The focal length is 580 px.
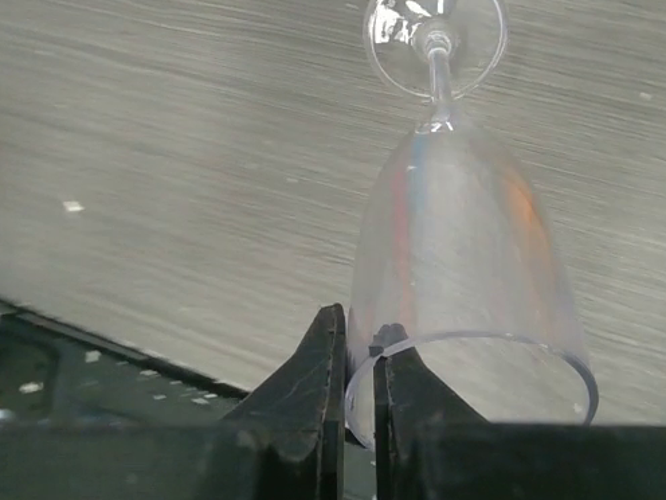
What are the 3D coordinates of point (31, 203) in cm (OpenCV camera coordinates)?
(-25.6, -3.9, 51.2)

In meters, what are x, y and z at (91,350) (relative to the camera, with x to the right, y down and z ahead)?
(-0.206, 0.086, 0.512)

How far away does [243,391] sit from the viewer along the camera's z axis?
1.551 ft

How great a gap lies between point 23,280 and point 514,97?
43.6 cm

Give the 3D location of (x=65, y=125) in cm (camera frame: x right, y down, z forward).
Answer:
(-21.9, -10.2, 49.3)

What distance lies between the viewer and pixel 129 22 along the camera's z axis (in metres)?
0.465

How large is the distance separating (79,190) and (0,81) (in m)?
0.116

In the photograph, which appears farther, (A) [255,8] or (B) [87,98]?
(B) [87,98]

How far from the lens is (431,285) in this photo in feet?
0.395

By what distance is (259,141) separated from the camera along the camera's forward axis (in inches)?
17.50

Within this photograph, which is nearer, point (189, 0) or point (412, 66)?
point (412, 66)

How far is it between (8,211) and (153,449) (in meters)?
0.557

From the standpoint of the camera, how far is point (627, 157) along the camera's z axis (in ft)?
1.214

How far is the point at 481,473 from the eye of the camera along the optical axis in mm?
32

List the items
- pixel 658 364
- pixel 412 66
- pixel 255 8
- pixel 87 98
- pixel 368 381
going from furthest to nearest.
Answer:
pixel 87 98, pixel 255 8, pixel 658 364, pixel 412 66, pixel 368 381

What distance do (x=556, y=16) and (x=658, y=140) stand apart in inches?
4.14

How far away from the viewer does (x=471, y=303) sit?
4.59 inches

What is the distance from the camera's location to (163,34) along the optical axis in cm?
45.8

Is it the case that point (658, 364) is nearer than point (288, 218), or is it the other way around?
point (658, 364)

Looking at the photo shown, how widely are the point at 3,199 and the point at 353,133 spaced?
0.318 m

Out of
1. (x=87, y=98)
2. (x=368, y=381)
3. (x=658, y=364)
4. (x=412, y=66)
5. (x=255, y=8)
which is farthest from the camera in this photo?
(x=87, y=98)

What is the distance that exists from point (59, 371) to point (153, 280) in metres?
0.126

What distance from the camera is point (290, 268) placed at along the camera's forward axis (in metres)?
0.449
